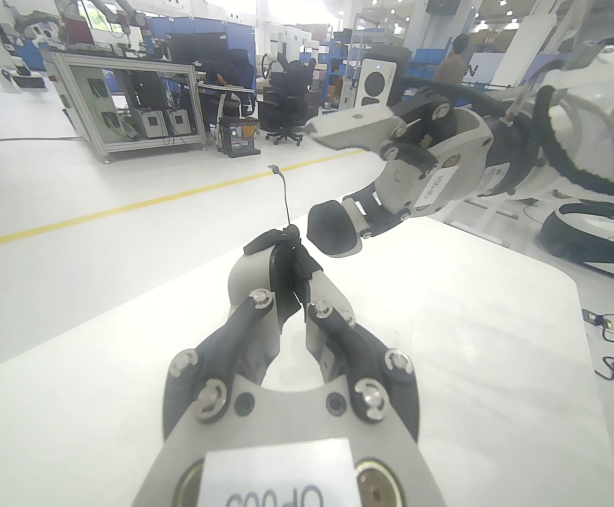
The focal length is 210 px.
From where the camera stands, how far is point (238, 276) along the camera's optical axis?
0.112 meters

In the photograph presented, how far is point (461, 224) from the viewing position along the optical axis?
2011mm

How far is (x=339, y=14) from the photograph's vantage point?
4.637 m

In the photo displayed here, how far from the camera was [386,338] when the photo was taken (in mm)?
346

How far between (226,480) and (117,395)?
320 millimetres

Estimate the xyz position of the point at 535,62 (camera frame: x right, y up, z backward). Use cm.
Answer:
(451.0, 356.4, -402.2)

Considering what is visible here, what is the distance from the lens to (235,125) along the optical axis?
110.99 inches

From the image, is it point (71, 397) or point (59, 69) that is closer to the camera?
point (71, 397)

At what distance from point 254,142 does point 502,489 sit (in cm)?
369.6

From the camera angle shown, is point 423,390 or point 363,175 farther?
point 363,175

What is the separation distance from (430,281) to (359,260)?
0.496 ft

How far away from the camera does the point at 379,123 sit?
4.75 inches

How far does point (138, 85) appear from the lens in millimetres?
2453

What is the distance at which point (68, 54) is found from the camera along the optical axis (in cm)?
189.4

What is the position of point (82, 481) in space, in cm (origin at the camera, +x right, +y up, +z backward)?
(-20.4, -21.9, -20.4)

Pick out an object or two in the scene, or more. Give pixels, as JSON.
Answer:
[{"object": "thin black plastic zip tie", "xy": [285, 196]}]

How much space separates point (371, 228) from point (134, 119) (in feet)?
11.436

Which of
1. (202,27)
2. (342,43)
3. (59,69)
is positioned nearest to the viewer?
(59,69)
